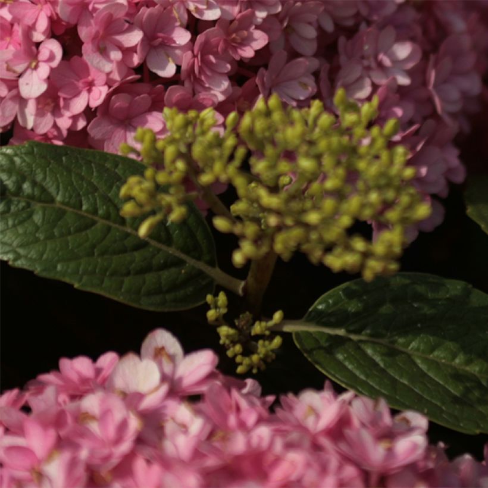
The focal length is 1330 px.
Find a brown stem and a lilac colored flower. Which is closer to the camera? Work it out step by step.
Brown stem: pixel (259, 281), depth ~ 34.1 cm
Lilac colored flower: pixel (453, 75), depth ~ 41.4 cm
Compare the depths: 34.1 < 41.4
Closer: brown stem
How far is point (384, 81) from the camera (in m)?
0.382
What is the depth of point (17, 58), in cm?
35.3
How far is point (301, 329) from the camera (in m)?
0.350
